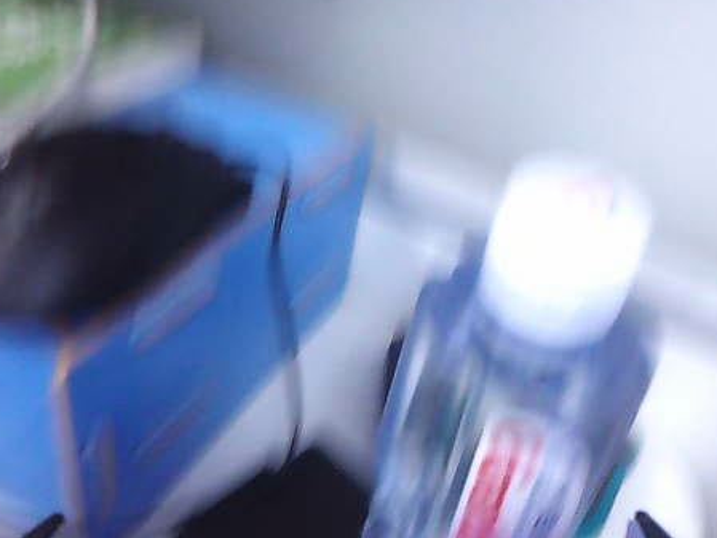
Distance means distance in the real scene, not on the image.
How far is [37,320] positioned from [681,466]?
0.329m

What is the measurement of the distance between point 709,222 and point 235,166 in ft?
0.746

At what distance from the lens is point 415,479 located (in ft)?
0.609

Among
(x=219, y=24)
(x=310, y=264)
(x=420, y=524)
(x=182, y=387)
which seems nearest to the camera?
(x=420, y=524)

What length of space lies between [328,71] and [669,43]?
7.12 inches

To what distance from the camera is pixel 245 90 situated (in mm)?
434

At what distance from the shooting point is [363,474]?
32.1 centimetres

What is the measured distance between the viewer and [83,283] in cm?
25.0

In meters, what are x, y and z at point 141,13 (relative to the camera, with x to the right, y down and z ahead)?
(-0.125, -0.148, 0.425)

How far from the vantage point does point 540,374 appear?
0.154m

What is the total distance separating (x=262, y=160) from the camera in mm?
344

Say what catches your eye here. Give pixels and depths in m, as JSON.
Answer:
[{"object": "mouse", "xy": [75, 217], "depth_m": 0.252}, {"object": "blue box", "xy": [187, 361], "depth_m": 0.297}, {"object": "bottle", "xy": [513, 409], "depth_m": 0.156}]

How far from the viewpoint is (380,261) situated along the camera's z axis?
43.1 cm

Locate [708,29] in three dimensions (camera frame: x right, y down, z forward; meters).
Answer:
(0.152, -0.104, 0.301)

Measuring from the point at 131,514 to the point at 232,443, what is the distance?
0.187 ft

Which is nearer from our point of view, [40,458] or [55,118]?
[40,458]

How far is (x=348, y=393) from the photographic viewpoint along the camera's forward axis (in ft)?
1.282

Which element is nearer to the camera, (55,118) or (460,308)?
(460,308)
